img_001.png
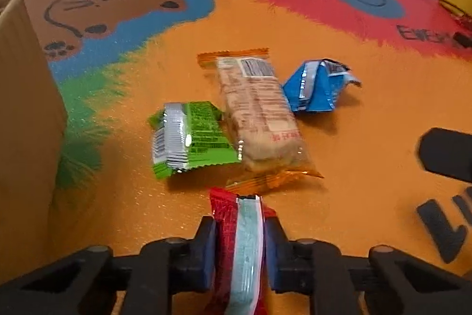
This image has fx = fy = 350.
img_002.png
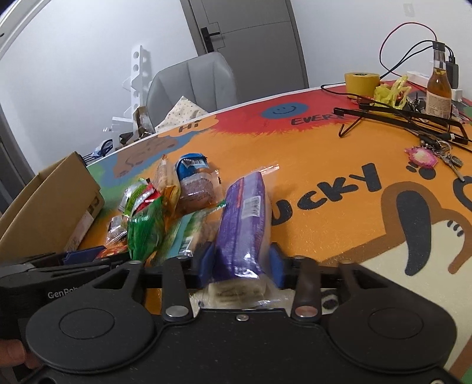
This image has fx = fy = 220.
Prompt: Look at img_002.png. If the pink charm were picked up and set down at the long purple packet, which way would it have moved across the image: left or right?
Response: left

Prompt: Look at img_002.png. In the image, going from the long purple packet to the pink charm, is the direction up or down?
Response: up

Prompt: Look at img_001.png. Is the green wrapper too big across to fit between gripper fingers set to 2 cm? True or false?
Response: true

